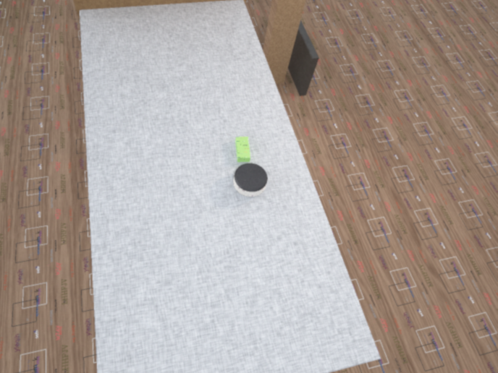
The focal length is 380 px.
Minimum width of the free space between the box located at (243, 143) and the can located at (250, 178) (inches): 0.9 inches
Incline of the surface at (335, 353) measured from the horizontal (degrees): 0 deg
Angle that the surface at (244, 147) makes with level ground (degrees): 0 deg
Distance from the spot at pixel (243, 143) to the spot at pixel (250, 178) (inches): 4.6 inches
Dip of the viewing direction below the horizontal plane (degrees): 60 deg
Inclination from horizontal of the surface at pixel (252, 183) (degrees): 0 deg
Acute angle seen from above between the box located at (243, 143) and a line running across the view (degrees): 84 deg
